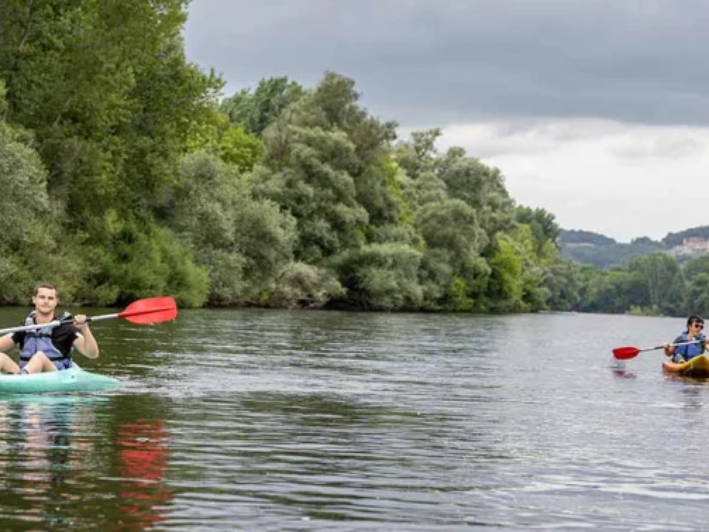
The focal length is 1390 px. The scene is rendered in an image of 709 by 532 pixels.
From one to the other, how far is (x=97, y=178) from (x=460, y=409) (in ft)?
121

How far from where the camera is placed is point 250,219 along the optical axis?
70343 mm

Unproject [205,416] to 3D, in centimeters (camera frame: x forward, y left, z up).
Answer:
(1650, 178, -180)

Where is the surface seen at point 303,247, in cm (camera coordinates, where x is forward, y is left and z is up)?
(7953, 291, 105)

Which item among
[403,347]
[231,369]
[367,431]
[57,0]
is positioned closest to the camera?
[367,431]

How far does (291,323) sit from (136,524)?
42181mm

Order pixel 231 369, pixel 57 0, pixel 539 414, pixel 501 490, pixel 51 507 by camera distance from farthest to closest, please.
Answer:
pixel 57 0 → pixel 231 369 → pixel 539 414 → pixel 501 490 → pixel 51 507

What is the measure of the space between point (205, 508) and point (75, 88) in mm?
44204

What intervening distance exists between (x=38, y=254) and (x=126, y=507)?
136 feet

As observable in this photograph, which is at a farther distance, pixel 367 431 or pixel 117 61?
pixel 117 61

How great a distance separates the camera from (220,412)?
1715 centimetres

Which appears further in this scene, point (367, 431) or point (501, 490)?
point (367, 431)

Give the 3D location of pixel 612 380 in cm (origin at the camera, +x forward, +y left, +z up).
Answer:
(2847, -527, -233)

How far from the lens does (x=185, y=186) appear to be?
210 feet

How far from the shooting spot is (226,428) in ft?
50.4

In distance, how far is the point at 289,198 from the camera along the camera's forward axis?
7959 cm

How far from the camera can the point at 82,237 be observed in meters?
55.1

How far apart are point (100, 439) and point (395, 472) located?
314cm

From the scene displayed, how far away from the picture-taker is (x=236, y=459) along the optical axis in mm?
12708

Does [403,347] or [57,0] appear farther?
[57,0]

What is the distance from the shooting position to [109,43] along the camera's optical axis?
172 feet

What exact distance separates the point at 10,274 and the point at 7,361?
100ft

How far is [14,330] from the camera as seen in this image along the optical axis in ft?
56.5
